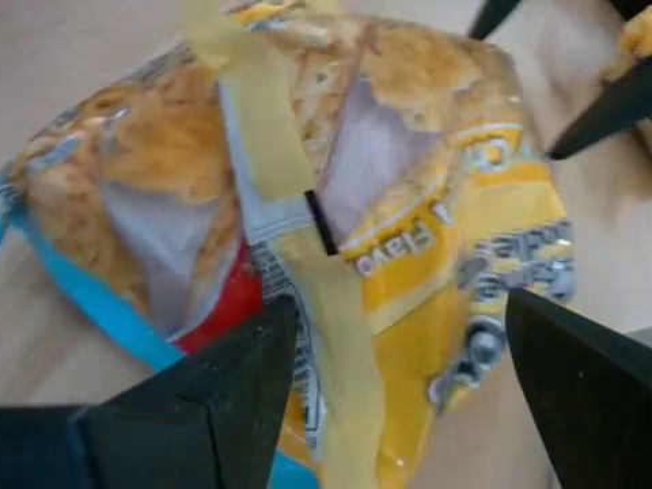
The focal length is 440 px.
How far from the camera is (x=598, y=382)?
0.065 m

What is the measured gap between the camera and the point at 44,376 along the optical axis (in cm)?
10.9

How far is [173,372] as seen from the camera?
0.225 ft

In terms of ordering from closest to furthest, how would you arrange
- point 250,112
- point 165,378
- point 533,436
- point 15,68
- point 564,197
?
point 165,378 → point 250,112 → point 15,68 → point 533,436 → point 564,197

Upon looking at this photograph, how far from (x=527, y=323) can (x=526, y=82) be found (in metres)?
0.236

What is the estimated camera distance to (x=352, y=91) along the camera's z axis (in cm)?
10.4

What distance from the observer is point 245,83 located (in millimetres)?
101

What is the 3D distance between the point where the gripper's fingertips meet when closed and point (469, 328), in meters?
0.020

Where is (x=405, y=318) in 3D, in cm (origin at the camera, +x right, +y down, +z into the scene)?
(1.9, 1.7, 10.3)

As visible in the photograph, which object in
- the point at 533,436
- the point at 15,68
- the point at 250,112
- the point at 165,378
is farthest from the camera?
the point at 533,436

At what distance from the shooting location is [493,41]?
267 millimetres

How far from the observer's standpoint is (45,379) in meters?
0.109

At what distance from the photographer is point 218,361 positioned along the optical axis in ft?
0.235

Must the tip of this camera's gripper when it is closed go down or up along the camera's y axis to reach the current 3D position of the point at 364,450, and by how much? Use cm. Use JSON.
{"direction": "down", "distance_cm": 3.2}

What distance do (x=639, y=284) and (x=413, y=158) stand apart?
0.245m

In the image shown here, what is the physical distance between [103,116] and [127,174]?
17 millimetres

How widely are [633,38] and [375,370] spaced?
12.88 inches

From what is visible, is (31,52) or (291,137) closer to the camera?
(291,137)

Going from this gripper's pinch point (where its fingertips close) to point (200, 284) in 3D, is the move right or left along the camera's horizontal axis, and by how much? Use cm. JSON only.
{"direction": "left", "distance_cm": 4.5}

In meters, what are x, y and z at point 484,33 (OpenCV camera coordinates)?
(0.057, -0.076, 0.156)

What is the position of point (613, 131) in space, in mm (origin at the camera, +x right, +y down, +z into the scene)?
(106, -42, 157)

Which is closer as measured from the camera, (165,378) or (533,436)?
(165,378)

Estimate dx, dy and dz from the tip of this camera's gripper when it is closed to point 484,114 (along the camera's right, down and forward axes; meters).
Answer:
(0.026, -0.053, 0.006)

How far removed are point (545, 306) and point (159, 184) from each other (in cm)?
8.8

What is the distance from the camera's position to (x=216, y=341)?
0.080 meters

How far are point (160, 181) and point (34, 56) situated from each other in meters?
0.071

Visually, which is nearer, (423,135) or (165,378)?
(165,378)
